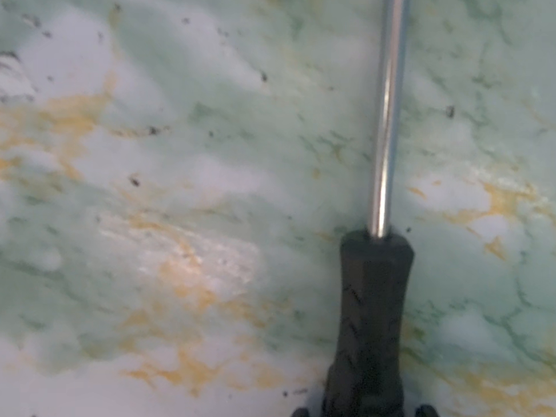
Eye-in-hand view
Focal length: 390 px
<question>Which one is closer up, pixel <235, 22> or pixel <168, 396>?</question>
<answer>Pixel <235, 22></answer>
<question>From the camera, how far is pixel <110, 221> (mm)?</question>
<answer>95 mm</answer>
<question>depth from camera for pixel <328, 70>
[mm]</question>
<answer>79 mm</answer>
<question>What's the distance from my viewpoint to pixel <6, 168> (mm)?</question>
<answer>97 mm</answer>
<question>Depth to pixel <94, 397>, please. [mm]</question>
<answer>108 mm</answer>
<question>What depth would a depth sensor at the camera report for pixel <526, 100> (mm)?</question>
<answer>72 mm</answer>
